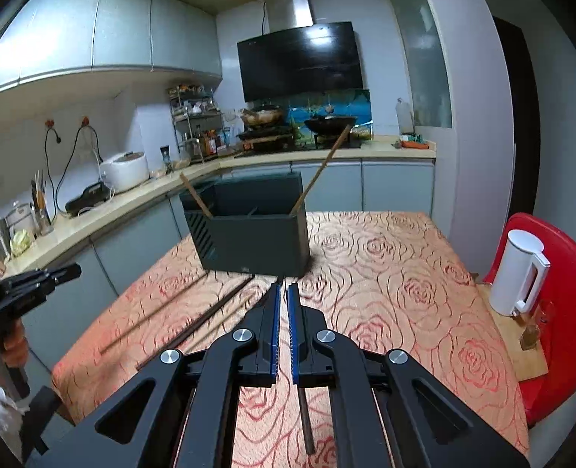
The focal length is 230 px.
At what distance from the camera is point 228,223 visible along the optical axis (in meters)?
0.369

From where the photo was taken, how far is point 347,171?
3.626 feet

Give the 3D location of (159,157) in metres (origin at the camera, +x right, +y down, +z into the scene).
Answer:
(-0.824, -0.494, 1.265)

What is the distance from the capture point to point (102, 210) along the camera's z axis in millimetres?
714

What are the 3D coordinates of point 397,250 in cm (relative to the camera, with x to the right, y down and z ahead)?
(21.4, 3.1, 41.7)

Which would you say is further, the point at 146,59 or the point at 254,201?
the point at 146,59

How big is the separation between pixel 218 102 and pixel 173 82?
48.2 centimetres

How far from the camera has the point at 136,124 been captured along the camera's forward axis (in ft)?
3.533

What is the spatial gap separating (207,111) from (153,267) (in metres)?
1.446

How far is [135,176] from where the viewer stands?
1.020 metres

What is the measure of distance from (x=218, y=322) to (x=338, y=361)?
0.287 metres

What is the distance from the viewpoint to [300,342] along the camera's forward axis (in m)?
0.072

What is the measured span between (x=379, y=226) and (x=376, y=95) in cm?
130.8

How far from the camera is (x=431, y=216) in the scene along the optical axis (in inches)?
41.81

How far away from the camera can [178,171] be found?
4.336ft

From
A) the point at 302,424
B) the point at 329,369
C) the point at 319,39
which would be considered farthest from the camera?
the point at 319,39

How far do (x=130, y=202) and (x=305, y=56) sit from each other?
1.392 metres

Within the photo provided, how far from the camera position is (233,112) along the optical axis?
1656 millimetres

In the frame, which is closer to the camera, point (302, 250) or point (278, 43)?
point (302, 250)

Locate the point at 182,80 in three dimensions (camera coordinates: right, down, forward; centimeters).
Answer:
(-74.1, -108.9, 123.8)

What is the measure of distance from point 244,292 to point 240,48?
1.760 metres

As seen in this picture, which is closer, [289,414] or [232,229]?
[289,414]

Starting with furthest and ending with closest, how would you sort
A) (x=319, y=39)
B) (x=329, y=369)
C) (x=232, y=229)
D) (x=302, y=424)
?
(x=319, y=39) > (x=232, y=229) > (x=302, y=424) > (x=329, y=369)
